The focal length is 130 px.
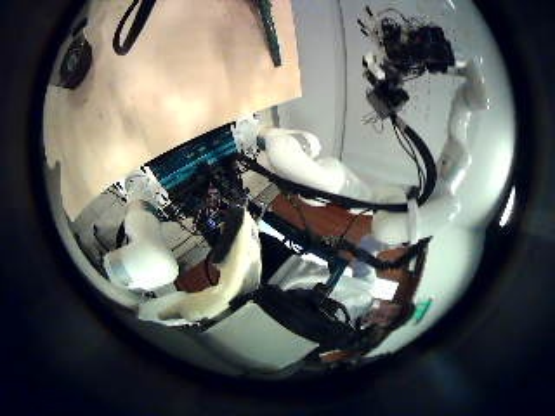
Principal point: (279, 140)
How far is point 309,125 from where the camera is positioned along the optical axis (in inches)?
52.86

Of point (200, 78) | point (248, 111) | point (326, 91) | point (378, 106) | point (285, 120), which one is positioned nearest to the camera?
point (378, 106)

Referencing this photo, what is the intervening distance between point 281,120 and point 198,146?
121.9 centimetres

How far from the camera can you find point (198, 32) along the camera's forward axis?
27.2 centimetres

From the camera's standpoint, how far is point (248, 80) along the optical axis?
0.458 meters

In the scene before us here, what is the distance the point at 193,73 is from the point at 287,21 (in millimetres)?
543

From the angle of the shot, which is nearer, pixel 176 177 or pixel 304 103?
pixel 176 177

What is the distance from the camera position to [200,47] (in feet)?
0.969

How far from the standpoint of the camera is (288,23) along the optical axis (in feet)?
1.733

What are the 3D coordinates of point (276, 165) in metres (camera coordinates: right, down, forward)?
(-0.006, 0.058, 0.302)

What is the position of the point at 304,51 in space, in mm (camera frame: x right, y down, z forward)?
(222, -797, 1016)

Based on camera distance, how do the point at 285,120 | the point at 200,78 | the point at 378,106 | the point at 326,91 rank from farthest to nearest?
the point at 285,120, the point at 326,91, the point at 200,78, the point at 378,106

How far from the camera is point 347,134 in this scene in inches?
43.35

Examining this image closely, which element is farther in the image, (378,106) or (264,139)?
(264,139)

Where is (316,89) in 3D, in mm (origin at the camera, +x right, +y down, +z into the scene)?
(336, -466, 1120)

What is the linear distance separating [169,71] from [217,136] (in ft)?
0.894

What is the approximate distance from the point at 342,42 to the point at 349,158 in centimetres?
102.8

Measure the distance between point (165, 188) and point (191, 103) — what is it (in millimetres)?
302

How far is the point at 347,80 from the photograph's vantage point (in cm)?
90.9

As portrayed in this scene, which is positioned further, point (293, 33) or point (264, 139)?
point (293, 33)

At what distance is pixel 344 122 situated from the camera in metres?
1.080

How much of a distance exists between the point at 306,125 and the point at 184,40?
1.249m

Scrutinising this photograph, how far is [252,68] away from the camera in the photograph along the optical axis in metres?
0.455
